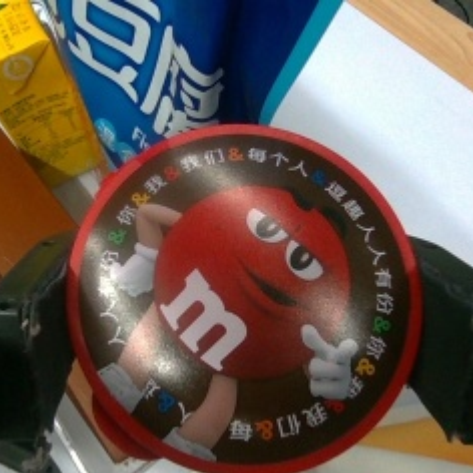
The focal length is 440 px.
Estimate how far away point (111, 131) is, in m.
0.178
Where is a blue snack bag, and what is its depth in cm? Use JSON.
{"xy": [177, 61], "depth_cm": 12.5}
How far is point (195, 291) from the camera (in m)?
0.082
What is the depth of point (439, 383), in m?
0.077
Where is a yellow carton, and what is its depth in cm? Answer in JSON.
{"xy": [21, 79], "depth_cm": 21.0}
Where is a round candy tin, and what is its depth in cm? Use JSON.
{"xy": [245, 295], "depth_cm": 8.2}
